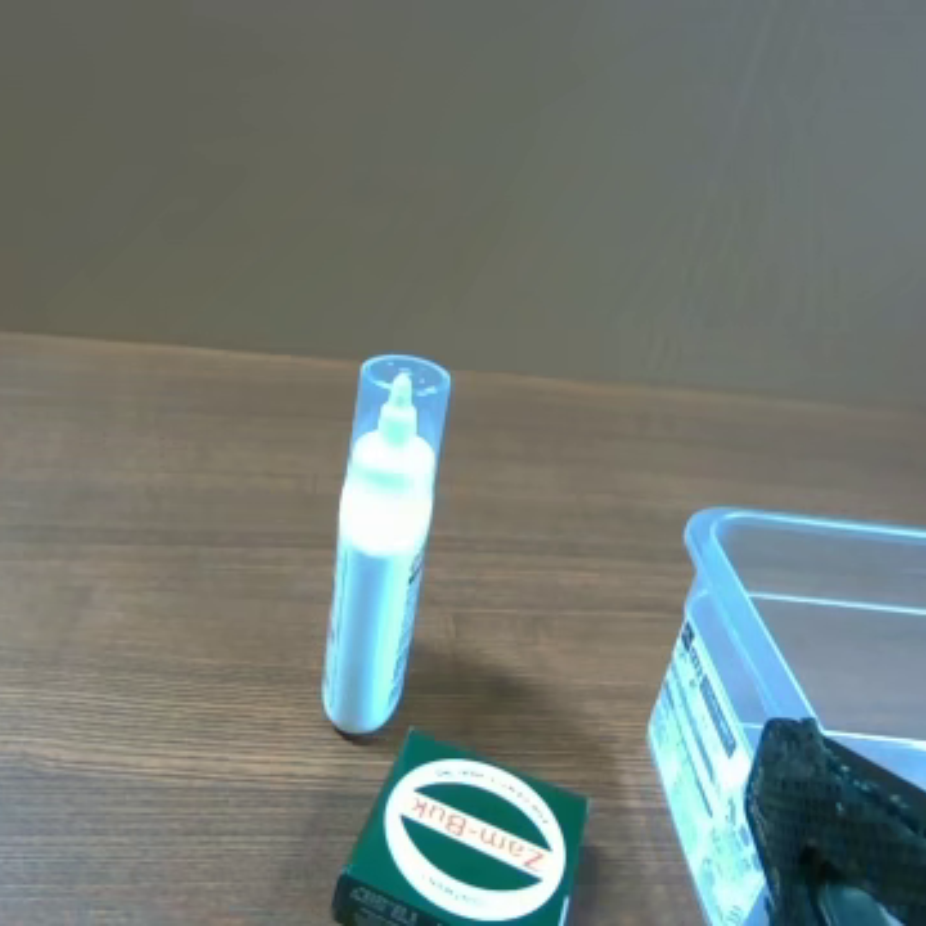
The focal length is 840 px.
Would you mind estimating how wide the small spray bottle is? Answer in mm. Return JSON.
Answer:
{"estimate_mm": 29}
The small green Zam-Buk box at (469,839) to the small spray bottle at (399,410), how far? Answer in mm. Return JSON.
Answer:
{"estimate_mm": 136}
